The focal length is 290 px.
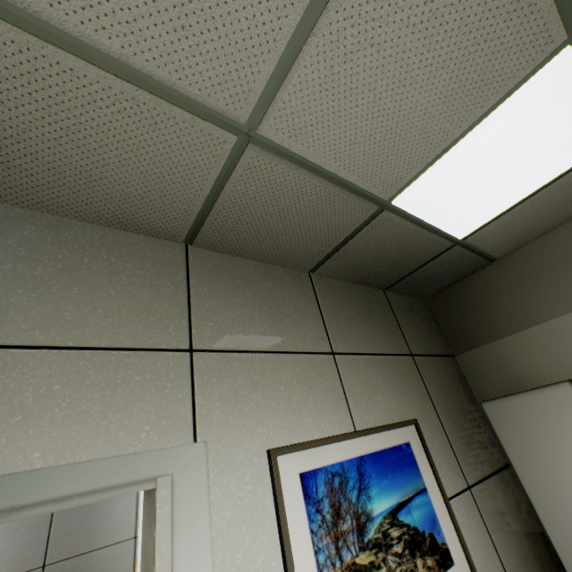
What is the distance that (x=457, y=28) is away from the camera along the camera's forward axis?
107 centimetres

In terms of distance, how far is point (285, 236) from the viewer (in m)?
1.89

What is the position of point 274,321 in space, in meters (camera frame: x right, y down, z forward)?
(-0.07, 0.23, 1.86)

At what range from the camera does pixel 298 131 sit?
1.29 m

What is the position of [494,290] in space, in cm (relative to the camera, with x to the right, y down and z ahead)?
(207, 4, 284)

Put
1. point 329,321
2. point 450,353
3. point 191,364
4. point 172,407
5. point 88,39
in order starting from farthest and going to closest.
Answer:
1. point 450,353
2. point 329,321
3. point 191,364
4. point 172,407
5. point 88,39

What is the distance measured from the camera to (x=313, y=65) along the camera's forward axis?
108cm

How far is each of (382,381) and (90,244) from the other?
2.07 metres

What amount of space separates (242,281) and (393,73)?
1.32 m

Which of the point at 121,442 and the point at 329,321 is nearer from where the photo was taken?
the point at 121,442

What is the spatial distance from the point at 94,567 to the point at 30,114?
13.8ft

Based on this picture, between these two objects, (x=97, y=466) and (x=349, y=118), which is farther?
(x=349, y=118)

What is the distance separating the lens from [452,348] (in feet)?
10.1

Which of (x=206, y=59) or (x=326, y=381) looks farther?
(x=326, y=381)

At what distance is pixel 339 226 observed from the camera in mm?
1914

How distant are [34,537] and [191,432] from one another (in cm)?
327

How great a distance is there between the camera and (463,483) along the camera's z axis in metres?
2.07

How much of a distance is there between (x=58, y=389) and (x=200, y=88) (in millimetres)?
1246

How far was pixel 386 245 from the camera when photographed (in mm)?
2221

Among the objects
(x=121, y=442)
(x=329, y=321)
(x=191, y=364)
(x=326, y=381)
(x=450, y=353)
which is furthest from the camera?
(x=450, y=353)

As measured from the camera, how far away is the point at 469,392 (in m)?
2.82

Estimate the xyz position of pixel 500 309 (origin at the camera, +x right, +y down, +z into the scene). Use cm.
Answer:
(208, 23, 277)

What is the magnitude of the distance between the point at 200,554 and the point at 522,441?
225 cm
